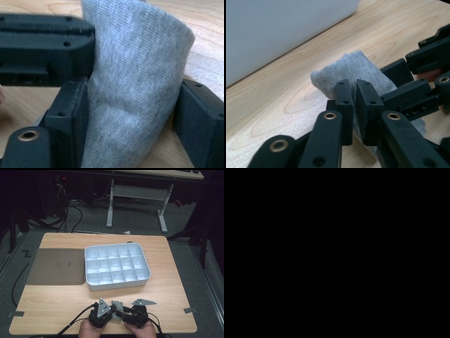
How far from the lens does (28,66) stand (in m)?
0.095

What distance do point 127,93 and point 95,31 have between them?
0.088 ft

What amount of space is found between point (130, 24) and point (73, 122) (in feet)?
0.119

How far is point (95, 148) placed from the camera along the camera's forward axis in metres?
0.084

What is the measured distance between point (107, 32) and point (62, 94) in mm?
26

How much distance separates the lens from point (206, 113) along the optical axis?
0.235 ft

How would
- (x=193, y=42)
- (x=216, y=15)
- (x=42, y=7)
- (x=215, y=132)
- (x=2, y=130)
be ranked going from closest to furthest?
(x=215, y=132), (x=193, y=42), (x=216, y=15), (x=2, y=130), (x=42, y=7)

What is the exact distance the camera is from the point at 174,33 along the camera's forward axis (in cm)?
7.8

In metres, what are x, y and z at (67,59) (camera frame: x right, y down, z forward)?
(-0.016, -0.009, 0.086)

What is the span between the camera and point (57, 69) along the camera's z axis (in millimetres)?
95

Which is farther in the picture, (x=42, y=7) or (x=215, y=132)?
(x=42, y=7)

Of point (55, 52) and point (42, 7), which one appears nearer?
point (55, 52)

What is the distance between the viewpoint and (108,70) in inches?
3.28

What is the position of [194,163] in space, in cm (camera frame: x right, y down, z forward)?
(2.7, 2.6, 7.7)

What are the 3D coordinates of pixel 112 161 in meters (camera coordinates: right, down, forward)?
(0.000, 0.028, 0.083)

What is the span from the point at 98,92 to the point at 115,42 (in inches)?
0.77

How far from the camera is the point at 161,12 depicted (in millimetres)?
76

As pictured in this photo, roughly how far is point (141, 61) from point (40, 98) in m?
0.095

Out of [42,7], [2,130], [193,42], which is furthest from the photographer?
[42,7]

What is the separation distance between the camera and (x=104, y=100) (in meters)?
0.086

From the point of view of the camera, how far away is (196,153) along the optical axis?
7.7cm

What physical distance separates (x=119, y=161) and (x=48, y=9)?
16.0cm
